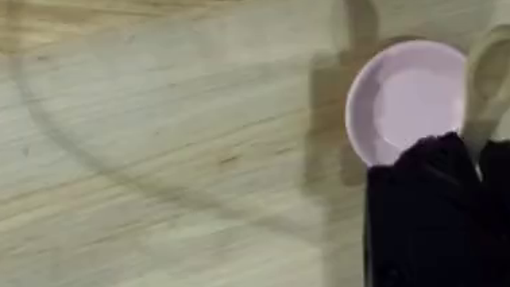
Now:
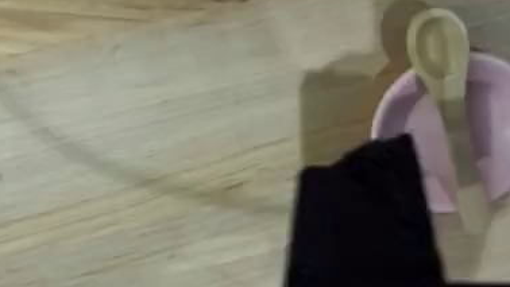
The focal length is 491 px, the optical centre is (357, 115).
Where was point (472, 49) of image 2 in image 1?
[429, 40]
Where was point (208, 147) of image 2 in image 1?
[207, 124]
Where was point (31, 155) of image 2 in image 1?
[55, 131]
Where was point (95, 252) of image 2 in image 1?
[105, 221]
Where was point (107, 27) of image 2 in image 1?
[125, 21]
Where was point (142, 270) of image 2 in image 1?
[146, 237]
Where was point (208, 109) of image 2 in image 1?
[208, 91]
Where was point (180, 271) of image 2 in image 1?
[180, 238]
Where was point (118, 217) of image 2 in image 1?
[127, 188]
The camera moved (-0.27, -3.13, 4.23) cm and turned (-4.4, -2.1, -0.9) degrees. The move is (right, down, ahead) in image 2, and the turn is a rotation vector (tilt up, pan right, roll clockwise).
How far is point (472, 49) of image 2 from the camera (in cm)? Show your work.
Match in image 1: (429, 40)
Lens distortion: small
Without the rotation = (429, 40) rotated by (4.4, 2.1, 0.9) degrees = (450, 2)
Shift in y = 2 - 49 = -47 px
Pixels from centre = 2 - 115 = -113 px
Depth = (focal length · move down - pixels from centre · move ahead) / shift = (491 · (-3.13) - (-113) · 4.23) / (-47) = (-1536.83 - (-477.99)) / (-47) = -1058.84 / (-47) = 22.5 cm
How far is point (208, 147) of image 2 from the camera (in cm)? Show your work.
Match in image 1: (207, 124)
Lens distortion: small
Without the rotation = (207, 124) rotated by (4.4, 2.1, 0.9) degrees = (226, 84)
Shift in y = 84 - 147 = -63 px
Pixels from centre = 84 - 115 = -31 px
Depth = (focal length · move down - pixels from centre · move ahead) / shift = (491 · (-3.13) - (-31) · 4.23) / (-63) = (-1536.83 - (-131.13)) / (-63) = -1405.7 / (-63) = 22.3 cm
